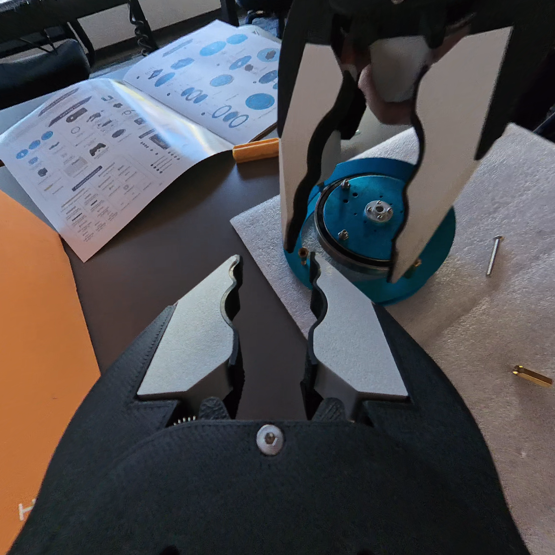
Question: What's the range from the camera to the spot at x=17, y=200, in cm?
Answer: approximately 26.9 centimetres

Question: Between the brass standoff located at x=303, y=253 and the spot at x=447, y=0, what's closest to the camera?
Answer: the spot at x=447, y=0

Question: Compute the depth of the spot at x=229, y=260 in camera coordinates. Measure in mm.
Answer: approximately 125 millimetres

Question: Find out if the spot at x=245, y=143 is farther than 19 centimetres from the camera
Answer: yep

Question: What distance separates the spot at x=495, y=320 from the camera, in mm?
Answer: approximately 155 millimetres

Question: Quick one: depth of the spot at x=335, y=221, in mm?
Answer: approximately 176 millimetres

